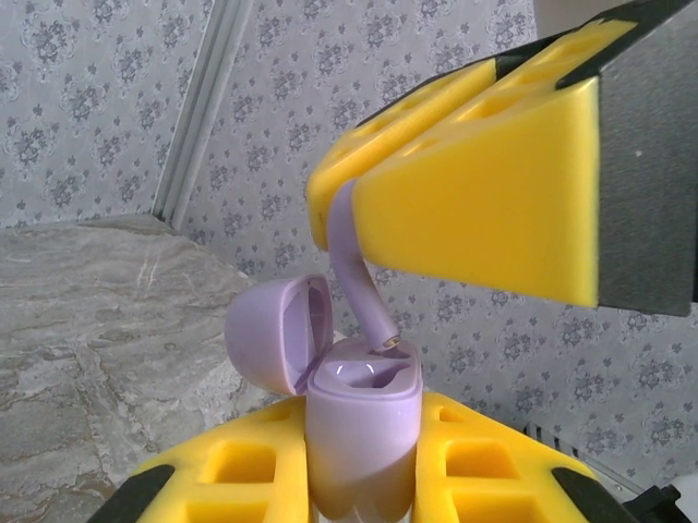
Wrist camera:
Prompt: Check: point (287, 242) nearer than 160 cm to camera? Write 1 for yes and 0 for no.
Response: 1

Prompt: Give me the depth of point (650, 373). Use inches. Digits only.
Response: 23

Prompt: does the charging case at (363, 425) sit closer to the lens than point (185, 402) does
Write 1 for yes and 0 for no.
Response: 1

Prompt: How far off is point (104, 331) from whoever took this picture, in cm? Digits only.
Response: 44

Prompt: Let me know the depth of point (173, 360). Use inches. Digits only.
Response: 18

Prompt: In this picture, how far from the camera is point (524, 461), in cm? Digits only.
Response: 6

